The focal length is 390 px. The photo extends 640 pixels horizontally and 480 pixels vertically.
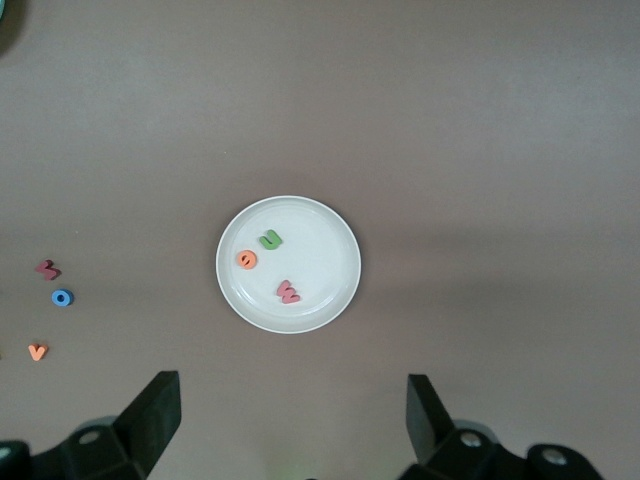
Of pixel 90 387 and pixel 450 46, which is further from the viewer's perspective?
pixel 90 387

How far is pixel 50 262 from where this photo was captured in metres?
0.546

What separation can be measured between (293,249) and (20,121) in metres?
0.396

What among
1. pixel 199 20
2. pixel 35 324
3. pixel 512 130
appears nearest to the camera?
pixel 199 20

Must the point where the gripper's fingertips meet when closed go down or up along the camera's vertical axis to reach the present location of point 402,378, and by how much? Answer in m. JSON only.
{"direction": "down", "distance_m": 0.155}

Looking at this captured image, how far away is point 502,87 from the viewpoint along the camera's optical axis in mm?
509

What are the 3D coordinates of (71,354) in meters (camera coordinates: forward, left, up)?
(0.583, 0.382, -0.172)

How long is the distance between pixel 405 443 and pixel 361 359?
6.81 inches

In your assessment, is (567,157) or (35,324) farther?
(35,324)

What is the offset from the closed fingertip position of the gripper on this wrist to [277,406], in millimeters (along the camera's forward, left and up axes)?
(448, 61, -202)

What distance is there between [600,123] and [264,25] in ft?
1.534

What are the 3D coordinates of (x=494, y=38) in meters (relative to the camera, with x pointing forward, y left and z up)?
(0.495, -0.222, 0.262)

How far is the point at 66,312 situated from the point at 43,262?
80 mm

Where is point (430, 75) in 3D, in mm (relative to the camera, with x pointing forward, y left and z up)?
(503, -141, 217)

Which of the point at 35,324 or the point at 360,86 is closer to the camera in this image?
the point at 360,86

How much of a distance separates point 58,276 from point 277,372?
349 mm

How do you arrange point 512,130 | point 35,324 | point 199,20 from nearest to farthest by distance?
point 199,20 → point 512,130 → point 35,324

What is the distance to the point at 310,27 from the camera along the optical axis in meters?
0.487

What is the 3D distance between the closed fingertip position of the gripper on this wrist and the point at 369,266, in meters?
0.406

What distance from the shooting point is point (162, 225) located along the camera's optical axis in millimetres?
541

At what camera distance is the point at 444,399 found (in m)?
0.613

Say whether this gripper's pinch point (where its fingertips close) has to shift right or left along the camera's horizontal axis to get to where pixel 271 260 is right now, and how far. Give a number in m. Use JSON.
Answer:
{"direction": "left", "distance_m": 0.062}

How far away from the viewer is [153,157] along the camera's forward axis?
0.519m

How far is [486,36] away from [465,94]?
2.93 inches

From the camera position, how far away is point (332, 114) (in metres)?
0.512

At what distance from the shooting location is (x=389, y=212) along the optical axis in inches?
21.41

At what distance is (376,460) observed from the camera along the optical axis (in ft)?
2.096
